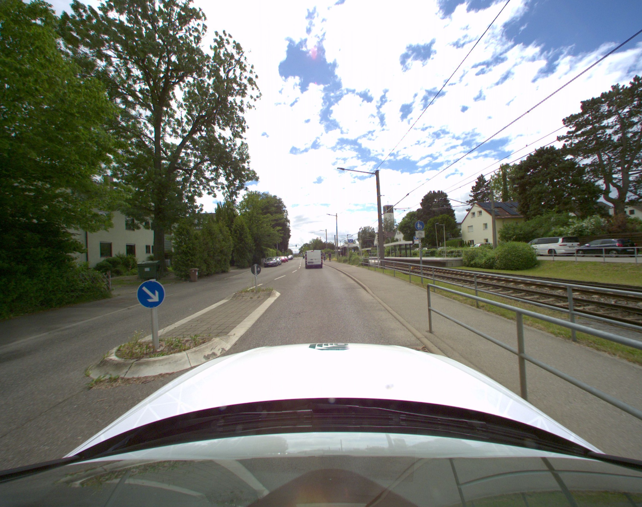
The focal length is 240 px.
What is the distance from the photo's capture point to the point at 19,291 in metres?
7.30

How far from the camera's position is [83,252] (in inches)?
375

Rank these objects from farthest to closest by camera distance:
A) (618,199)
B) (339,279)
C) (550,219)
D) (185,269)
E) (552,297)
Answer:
(618,199), (550,219), (185,269), (339,279), (552,297)

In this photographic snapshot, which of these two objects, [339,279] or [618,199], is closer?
[339,279]

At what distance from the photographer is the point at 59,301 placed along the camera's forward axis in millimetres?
8601

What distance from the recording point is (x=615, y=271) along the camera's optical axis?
13.6 metres

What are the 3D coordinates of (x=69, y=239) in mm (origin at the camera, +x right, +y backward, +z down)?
(-9731, -9127, -473)

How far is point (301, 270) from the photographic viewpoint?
73.3 feet

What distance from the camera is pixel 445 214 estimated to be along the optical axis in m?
54.5

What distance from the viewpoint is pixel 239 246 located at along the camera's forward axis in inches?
1260

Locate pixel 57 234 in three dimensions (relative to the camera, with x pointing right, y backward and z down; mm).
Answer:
(-9790, -8789, -640)

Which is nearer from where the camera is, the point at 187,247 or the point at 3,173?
the point at 3,173

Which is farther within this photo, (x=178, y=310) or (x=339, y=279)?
(x=339, y=279)

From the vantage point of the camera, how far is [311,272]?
64.0 ft

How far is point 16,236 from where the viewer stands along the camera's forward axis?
25.4 ft

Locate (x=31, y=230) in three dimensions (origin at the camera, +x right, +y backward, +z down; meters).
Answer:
(-10.01, -8.16, -0.72)

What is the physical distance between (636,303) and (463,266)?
1879cm

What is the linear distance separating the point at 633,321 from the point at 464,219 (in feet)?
170

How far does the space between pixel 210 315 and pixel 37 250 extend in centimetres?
659

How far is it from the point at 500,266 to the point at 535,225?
1407cm

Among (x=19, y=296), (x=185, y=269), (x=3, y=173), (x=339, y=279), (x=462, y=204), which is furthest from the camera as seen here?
(x=462, y=204)

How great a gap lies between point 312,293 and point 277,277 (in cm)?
773

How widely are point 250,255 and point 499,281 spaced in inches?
1211
